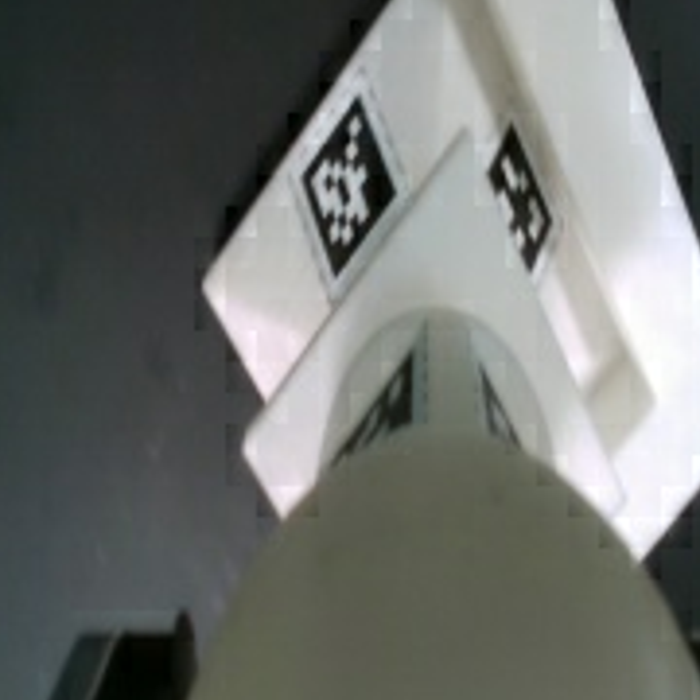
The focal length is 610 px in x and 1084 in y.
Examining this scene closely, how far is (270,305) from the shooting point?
167mm

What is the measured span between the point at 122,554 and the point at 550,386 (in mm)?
143

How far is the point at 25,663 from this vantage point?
0.211m

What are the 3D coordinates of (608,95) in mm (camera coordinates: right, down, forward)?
(60, -33, 140)

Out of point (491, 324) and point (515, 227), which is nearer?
point (491, 324)

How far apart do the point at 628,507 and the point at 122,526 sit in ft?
0.500

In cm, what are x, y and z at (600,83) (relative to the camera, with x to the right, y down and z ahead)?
(5.8, -3.5, 14.0)

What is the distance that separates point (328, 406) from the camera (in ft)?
0.398

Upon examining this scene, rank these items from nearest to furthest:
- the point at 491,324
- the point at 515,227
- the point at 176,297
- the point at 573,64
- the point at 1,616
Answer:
the point at 491,324, the point at 573,64, the point at 515,227, the point at 176,297, the point at 1,616

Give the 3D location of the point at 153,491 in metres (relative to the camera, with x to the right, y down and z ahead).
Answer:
(-0.062, 0.025, 0.198)

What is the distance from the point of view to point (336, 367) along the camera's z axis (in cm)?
12.0

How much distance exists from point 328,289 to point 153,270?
5.7 centimetres

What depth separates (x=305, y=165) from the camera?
165mm

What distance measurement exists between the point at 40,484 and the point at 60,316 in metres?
0.033

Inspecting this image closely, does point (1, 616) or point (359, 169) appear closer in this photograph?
point (359, 169)

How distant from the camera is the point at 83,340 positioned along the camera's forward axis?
0.617ft

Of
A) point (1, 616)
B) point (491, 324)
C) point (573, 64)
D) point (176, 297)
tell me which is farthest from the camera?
point (1, 616)

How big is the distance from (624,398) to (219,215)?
0.118m

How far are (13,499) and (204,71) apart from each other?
0.323 ft

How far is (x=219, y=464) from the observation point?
19.6cm

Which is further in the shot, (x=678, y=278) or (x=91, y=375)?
(x=91, y=375)

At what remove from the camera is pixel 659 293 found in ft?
0.495

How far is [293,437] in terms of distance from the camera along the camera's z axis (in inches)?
4.85
